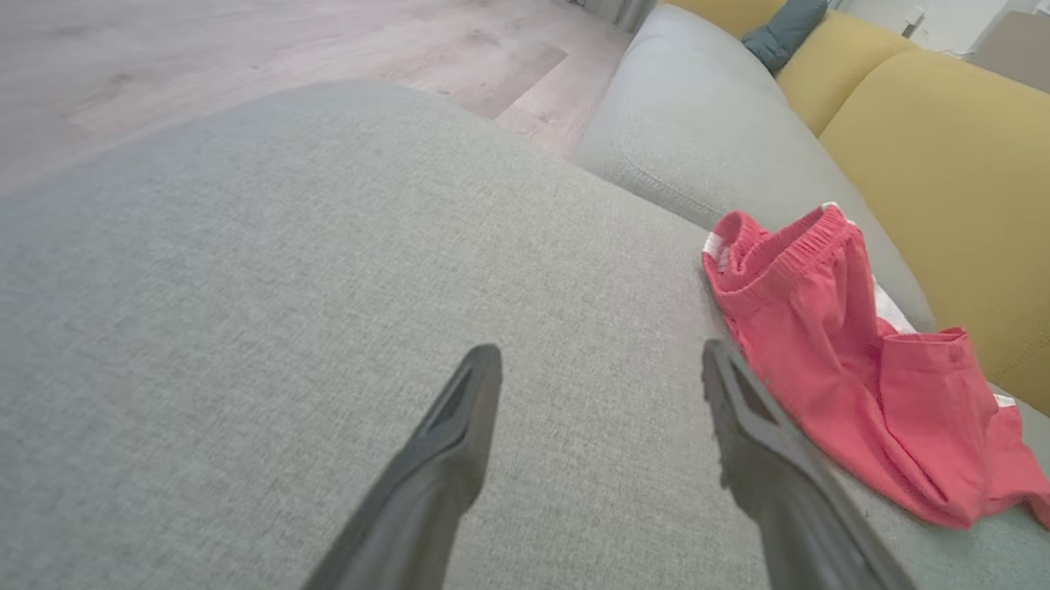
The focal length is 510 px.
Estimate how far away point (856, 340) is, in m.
0.310
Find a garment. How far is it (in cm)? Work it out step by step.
Position in the image: (883, 392)
Opposite edges: (720, 220), (1011, 506)
Span in pixels = √((1011 - 720)² + (506 - 220)²) = 408 px
True span ≈ 26.5 cm
Depth = focal length · true span / span in pixels = 510 · 26.5 / 408 = 33.1 cm
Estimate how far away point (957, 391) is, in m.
0.300
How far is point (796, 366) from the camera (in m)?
0.277
